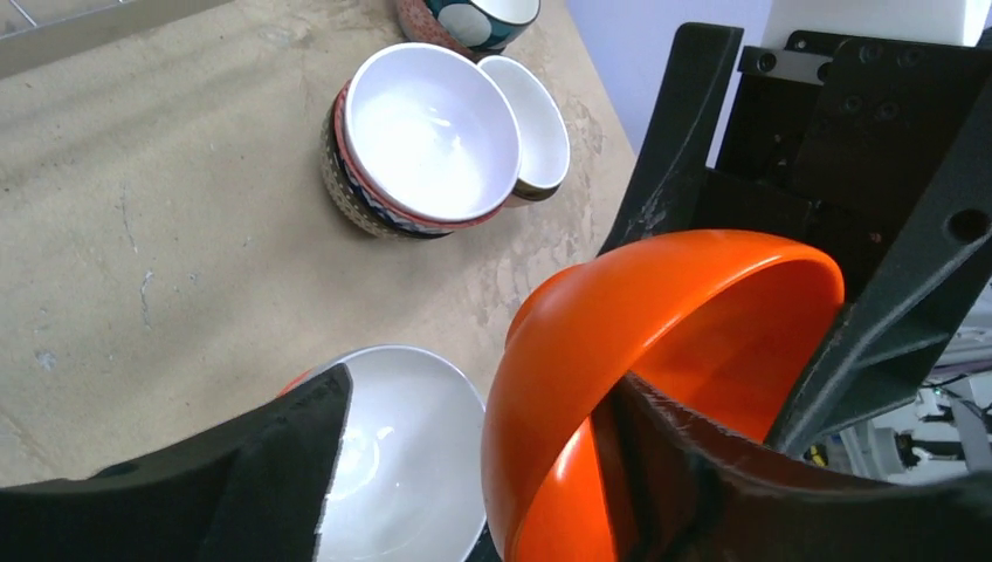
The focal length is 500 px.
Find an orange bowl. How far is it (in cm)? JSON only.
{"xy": [687, 297], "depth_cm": 9.5}
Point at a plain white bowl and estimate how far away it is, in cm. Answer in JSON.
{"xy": [432, 134], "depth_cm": 33.7}
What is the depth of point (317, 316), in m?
0.32
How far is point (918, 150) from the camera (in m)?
0.15
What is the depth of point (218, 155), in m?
0.29
